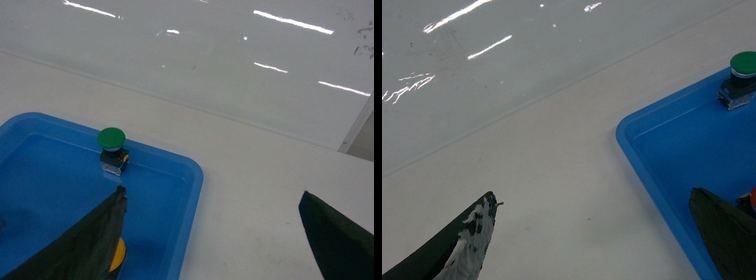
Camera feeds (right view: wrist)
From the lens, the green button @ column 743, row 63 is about 11.3 inches away.
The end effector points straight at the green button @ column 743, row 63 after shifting 7.9 inches right and 0.4 inches up.
